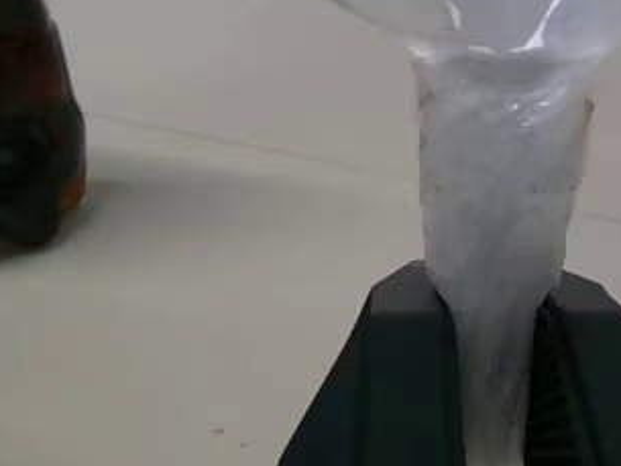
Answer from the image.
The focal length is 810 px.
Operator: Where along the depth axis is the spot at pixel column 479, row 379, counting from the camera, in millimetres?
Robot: 84
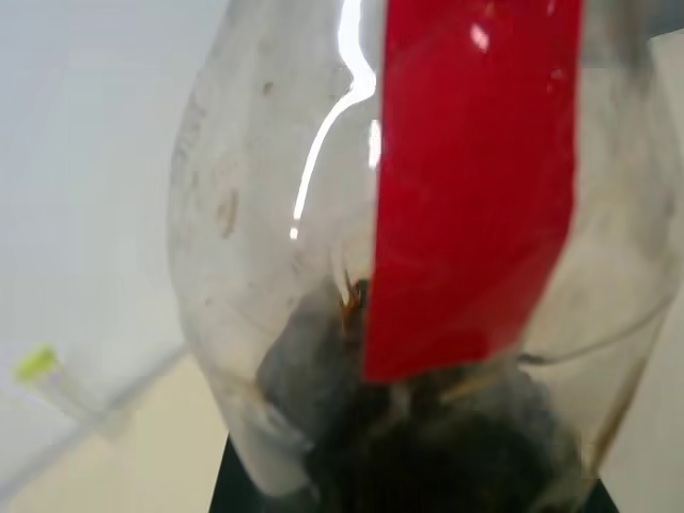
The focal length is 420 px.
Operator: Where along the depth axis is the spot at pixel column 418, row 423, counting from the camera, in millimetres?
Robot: 73
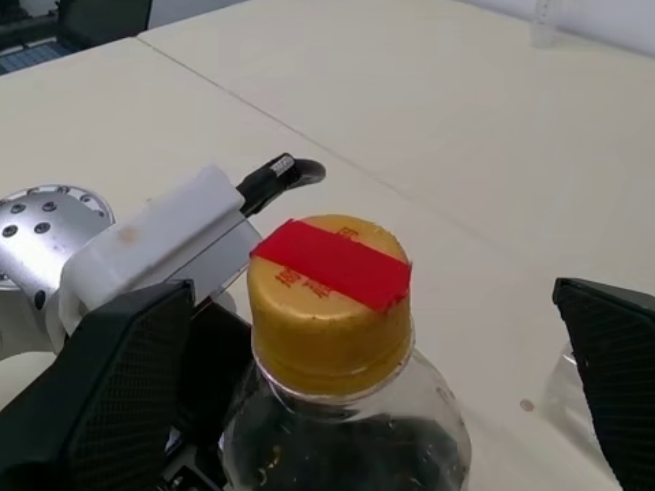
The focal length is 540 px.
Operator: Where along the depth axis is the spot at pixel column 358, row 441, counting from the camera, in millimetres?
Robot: 108
